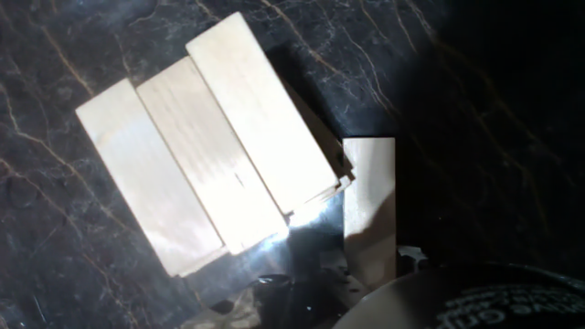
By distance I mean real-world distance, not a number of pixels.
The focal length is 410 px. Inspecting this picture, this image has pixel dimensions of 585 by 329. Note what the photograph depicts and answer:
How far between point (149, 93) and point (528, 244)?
0.20 m

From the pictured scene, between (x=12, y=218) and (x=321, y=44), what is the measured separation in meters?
0.20

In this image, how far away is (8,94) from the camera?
9.50 inches

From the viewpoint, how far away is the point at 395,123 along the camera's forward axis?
22.1 cm

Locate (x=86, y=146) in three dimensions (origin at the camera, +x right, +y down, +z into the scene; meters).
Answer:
(-0.122, -0.012, 0.238)

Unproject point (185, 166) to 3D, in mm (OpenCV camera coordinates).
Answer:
(-43, 0, 158)

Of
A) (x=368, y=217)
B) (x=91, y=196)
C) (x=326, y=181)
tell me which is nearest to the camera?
(x=326, y=181)

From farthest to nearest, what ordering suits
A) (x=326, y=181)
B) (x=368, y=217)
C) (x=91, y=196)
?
(x=91, y=196), (x=368, y=217), (x=326, y=181)

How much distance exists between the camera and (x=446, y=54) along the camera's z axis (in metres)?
0.22

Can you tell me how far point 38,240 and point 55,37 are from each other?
0.12 meters

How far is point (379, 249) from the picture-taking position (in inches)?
8.10

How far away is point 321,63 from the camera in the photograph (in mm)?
224

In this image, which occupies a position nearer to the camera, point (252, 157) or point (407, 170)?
point (252, 157)

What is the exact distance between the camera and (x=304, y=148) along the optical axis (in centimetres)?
15.3

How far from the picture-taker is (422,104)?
0.22 m

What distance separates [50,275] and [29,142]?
78 millimetres

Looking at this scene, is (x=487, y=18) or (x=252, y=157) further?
(x=487, y=18)

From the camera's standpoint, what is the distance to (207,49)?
0.16 m

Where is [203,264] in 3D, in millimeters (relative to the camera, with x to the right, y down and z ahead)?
(-38, 39, 166)

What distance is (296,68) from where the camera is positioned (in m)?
0.23

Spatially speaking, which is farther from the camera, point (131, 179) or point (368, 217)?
point (368, 217)

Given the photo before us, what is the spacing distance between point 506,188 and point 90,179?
229mm

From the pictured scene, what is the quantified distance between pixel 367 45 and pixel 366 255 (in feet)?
0.36
